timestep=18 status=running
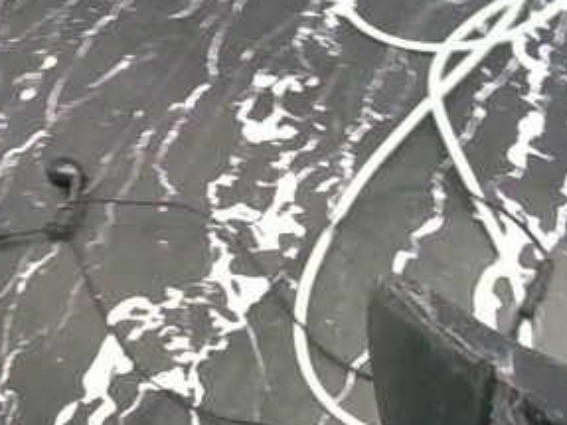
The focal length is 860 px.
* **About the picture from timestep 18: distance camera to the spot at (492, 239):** 14.7 inches.
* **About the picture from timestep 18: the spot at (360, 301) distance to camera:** 14.6 inches.
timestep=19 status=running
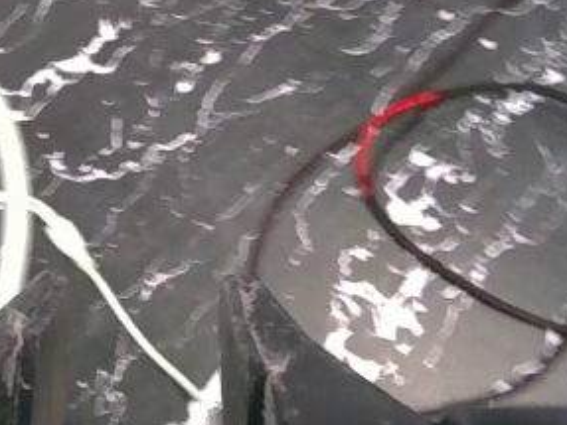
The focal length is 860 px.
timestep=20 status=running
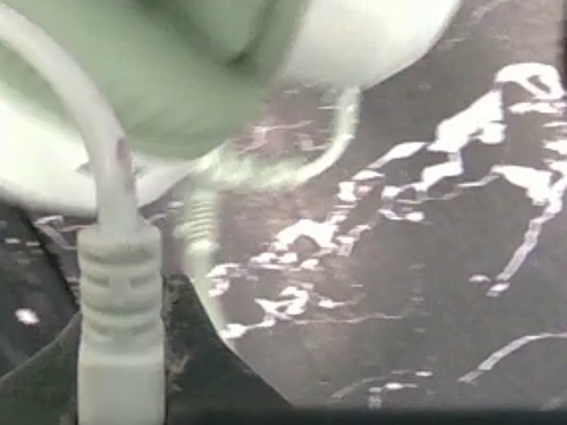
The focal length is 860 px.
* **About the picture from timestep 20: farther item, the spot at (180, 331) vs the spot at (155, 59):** The spot at (155, 59).
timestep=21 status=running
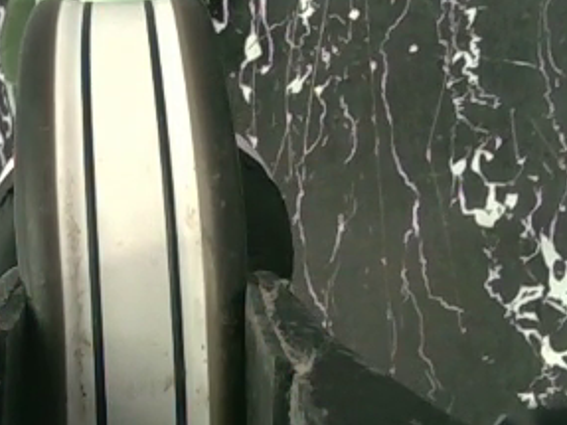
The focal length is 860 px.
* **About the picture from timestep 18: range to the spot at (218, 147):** 16.5 inches.
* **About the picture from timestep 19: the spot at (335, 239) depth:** 17.3 inches.
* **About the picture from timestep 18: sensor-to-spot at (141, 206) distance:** 16.2 inches.
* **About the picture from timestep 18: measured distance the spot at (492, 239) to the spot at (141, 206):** 6.3 inches.
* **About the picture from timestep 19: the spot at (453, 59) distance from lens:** 18.3 inches.
